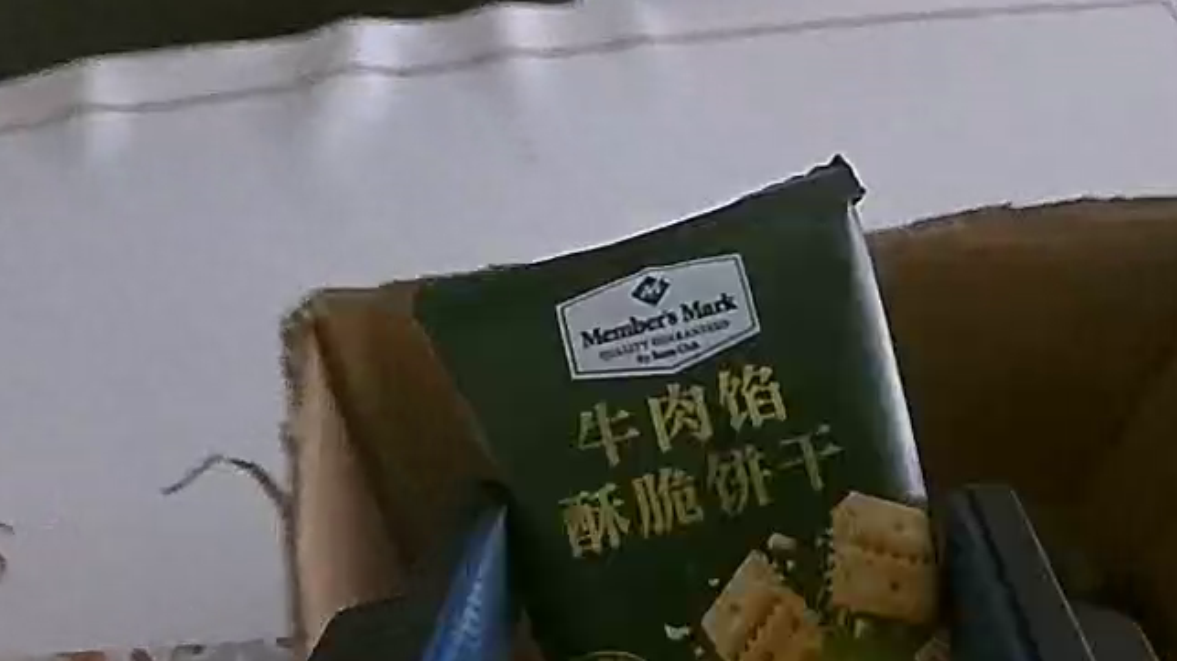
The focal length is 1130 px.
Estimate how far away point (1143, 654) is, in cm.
8.6
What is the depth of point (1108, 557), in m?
0.342
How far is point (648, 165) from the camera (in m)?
0.463
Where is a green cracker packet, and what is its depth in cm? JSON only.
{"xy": [689, 407], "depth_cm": 10.8}
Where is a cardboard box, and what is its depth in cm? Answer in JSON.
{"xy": [1066, 374], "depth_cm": 29.7}
